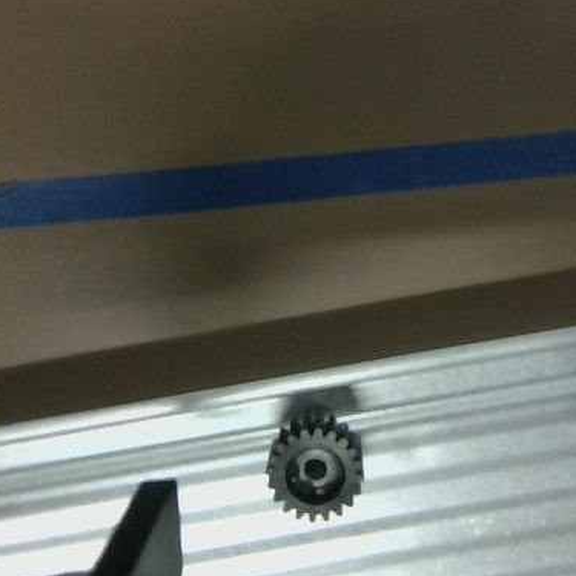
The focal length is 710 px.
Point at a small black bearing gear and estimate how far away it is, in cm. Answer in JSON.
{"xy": [314, 470], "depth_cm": 15.8}
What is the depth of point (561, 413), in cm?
16.9
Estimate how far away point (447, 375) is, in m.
0.17
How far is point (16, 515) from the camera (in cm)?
16.7
